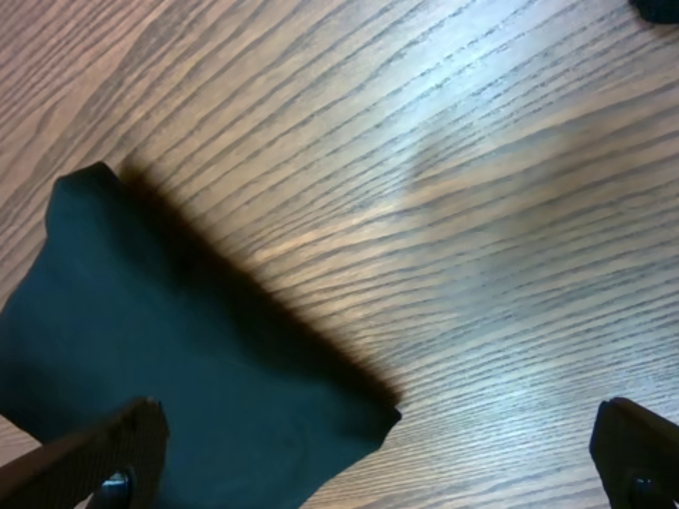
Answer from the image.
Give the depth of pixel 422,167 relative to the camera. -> 200 millimetres.
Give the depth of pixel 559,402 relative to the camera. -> 213 millimetres.
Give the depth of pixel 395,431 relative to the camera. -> 254 millimetres.
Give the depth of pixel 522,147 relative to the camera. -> 182 millimetres.
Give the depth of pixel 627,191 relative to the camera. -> 173 millimetres.
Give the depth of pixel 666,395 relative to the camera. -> 193 millimetres.
